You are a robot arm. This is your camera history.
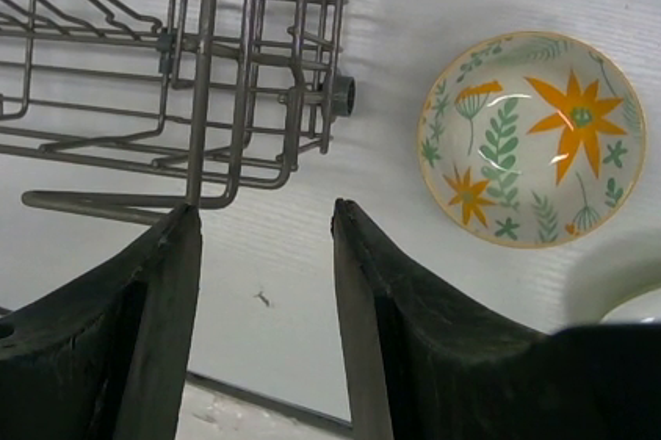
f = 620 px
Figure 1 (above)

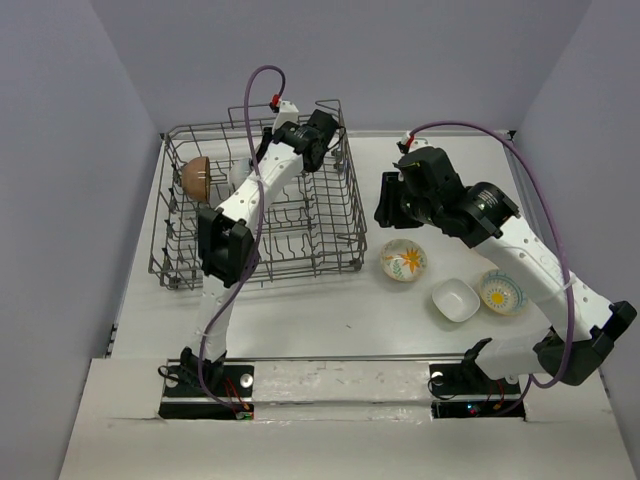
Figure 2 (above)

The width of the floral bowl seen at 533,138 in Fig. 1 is 119 millimeters.
